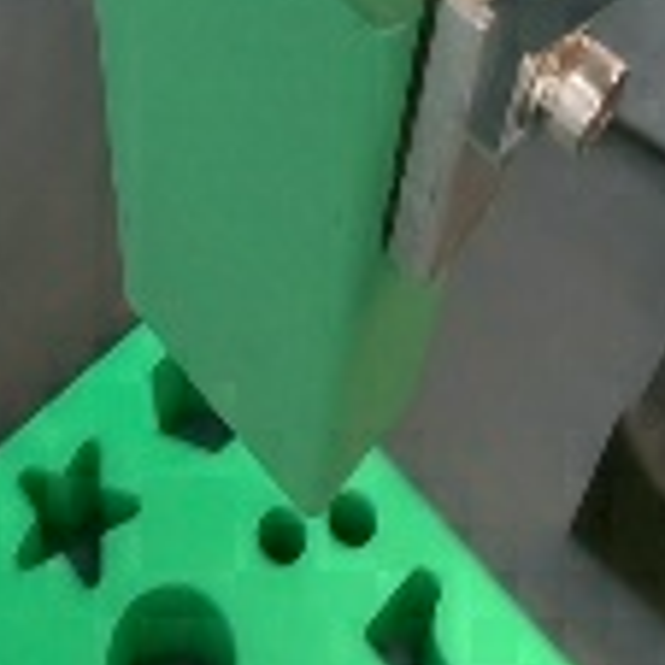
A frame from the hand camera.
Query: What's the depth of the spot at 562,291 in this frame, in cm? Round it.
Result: Close to 56 cm.
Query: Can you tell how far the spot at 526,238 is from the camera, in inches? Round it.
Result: Maybe 23 in.
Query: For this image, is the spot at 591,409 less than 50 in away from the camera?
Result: Yes.
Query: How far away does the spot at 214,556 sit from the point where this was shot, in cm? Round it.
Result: Around 40 cm.
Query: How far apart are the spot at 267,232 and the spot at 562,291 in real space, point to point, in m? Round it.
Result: ~0.44 m
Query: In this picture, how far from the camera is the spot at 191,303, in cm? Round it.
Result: The spot at 191,303 sits about 18 cm away.
